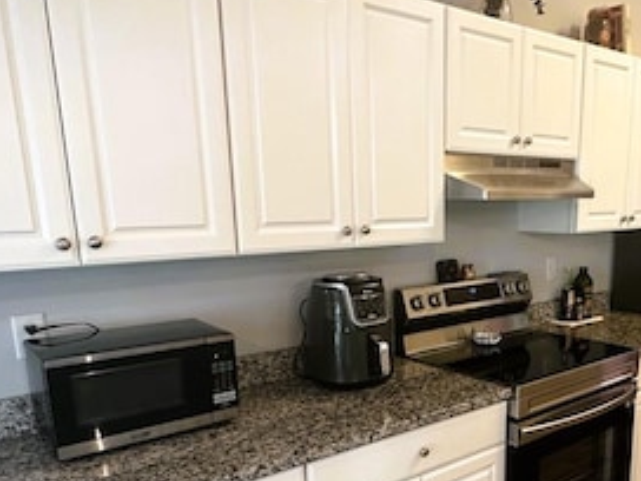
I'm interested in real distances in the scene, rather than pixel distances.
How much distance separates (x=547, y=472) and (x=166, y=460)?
4.55 ft

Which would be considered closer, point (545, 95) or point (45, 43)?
point (45, 43)

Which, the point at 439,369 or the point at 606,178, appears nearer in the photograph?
the point at 439,369

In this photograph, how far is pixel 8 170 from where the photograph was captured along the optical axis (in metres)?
1.58

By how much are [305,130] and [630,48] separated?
194 cm

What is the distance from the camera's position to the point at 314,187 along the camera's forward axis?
1950 mm

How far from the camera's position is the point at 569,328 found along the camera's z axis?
2786 millimetres

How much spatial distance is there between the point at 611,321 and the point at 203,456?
2.26 meters

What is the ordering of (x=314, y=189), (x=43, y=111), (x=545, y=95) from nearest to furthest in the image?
1. (x=43, y=111)
2. (x=314, y=189)
3. (x=545, y=95)

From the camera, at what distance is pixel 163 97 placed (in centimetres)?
174

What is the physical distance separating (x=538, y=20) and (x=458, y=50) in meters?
0.99

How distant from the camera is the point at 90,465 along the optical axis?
156 centimetres

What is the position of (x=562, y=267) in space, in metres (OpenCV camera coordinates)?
(1.28, 0.15, 3.09)

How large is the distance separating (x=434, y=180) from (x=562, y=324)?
121cm

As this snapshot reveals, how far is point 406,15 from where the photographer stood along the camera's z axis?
2.11 meters

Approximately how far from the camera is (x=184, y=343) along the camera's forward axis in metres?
1.71

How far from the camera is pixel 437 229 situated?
220 centimetres

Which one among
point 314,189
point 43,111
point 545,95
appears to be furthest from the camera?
point 545,95

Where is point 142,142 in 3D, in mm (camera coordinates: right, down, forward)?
(-427, -227, 1716)

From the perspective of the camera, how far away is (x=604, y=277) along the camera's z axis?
3.29m

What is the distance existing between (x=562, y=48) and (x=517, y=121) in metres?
0.39

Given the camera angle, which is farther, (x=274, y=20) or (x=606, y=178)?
(x=606, y=178)

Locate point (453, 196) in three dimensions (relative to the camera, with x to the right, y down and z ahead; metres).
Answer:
(0.51, -0.15, 2.27)
